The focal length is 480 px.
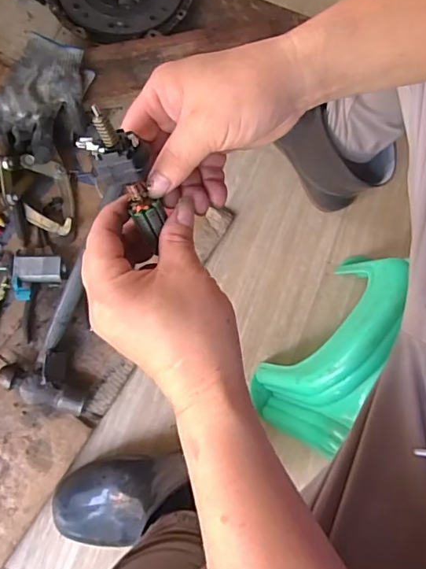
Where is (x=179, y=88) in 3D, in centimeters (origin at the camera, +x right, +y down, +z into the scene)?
(-2.0, -12.0, 27.8)

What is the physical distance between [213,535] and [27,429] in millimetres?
486

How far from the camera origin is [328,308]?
748 mm

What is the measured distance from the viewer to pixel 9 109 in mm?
656

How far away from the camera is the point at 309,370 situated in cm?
56.3

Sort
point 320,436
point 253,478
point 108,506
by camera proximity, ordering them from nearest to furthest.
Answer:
point 253,478, point 320,436, point 108,506

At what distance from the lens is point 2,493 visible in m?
0.658

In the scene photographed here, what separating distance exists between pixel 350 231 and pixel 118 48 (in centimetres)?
46.9

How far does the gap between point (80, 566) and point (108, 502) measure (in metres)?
0.100

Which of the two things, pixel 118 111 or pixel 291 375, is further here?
pixel 118 111

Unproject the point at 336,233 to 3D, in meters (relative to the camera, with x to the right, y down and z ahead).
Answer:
(0.188, -0.083, 0.766)

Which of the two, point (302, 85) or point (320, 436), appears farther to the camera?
point (320, 436)

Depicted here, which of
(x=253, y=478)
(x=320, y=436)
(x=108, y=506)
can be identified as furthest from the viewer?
(x=108, y=506)

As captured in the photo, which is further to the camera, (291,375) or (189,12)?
(189,12)

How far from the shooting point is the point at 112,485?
24.99 inches

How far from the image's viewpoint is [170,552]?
0.435 m

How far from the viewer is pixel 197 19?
2.622 ft

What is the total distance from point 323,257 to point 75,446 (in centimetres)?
44.6

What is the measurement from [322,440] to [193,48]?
0.586 meters

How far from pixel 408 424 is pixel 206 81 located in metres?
0.277

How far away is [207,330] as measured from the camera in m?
0.272

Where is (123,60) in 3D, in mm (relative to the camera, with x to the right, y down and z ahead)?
(-141, -354, 705)

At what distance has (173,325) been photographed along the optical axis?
0.268m
